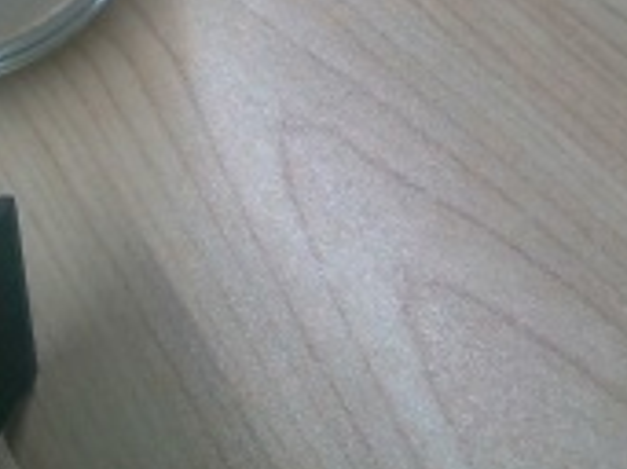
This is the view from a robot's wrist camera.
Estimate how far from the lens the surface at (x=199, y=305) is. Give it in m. Looks like 0.117 m.
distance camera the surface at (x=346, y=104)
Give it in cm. The depth is 12.9 cm.
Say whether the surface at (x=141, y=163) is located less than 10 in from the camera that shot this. yes
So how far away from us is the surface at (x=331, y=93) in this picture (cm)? I'd say 13.0 cm.
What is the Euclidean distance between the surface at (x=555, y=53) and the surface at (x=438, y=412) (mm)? They're about 64 mm apart.
